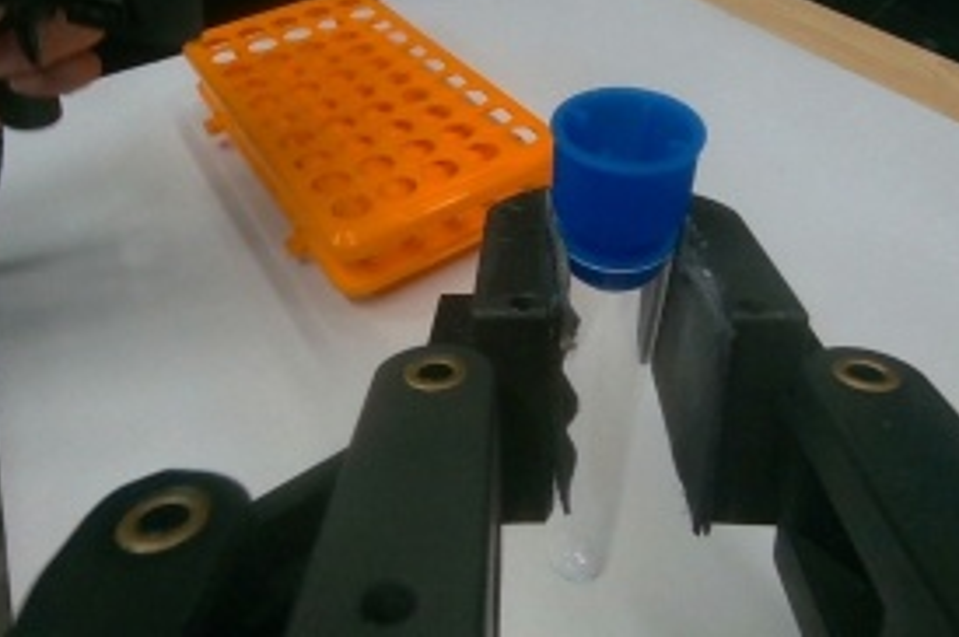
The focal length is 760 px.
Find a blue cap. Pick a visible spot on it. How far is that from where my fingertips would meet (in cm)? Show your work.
Where the fingertips would meet: pixel (590, 260), depth ≈ 11.2 cm
Blue cap: pixel (628, 131), depth ≈ 8.5 cm
Forward = object depth − fingertip depth = 8.5 − 11.2 = -2.7 cm
Right of the fingertips ≈ 0.2 cm
Down from the fingertips ≈ -1.6 cm
Distance = √(forward² + right² + down²) = √((-2.7)² + 0.2² + (-1.6)²) = 3.1 cm
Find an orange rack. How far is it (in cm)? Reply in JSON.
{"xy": [386, 138], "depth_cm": 37.7}
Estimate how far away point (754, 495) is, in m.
0.081
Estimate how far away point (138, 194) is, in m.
0.429
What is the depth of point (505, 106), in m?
0.388
